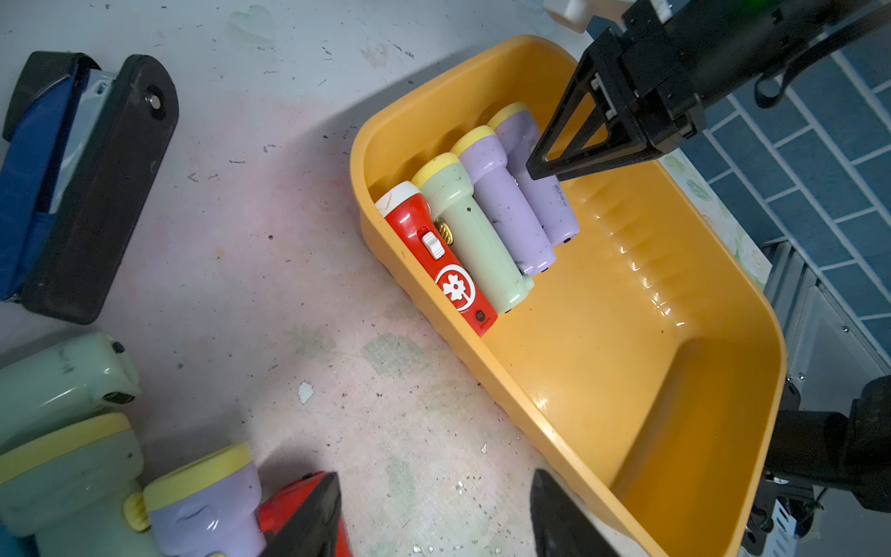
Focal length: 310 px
The separation between the fingertips and the shallow yellow plastic tray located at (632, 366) measures 284 millimetres.
